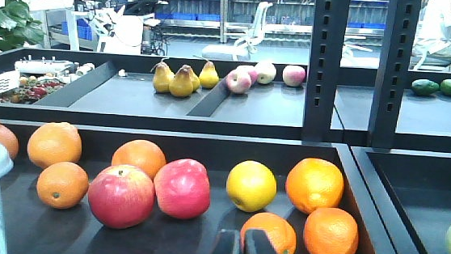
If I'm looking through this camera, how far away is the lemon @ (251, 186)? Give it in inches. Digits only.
24.9
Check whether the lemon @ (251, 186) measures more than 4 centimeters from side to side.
yes
